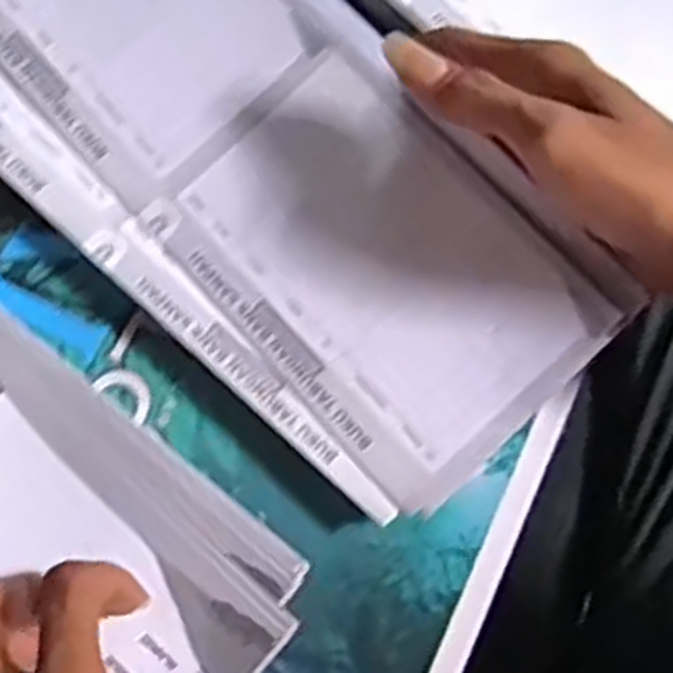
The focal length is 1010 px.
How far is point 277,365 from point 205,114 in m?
0.104

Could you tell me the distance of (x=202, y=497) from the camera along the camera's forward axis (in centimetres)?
36.5

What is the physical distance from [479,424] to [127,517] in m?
0.130

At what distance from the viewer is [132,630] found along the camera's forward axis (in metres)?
0.351

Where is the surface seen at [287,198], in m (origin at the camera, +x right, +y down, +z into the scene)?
(-0.019, -0.053, 0.387)

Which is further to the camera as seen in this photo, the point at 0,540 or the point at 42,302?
the point at 42,302

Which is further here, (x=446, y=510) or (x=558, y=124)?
(x=446, y=510)

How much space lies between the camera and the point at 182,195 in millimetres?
389

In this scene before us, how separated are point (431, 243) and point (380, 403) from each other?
0.063 m

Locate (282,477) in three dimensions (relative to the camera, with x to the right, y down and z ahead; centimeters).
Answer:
(-2.0, 5.2, 38.2)

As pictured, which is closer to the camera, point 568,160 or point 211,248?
point 568,160

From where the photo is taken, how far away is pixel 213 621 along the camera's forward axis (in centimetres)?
35.5

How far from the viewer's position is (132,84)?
398 mm

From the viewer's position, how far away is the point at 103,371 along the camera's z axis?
15.13 inches

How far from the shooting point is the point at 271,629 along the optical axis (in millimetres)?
356

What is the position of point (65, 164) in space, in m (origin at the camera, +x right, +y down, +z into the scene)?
(-0.107, -0.068, 0.391)

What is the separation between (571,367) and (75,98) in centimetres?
22.0

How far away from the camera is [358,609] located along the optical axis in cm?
37.2

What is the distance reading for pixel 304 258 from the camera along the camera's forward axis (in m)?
0.384

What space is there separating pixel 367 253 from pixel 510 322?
0.194 ft

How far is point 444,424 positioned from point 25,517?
0.502 feet
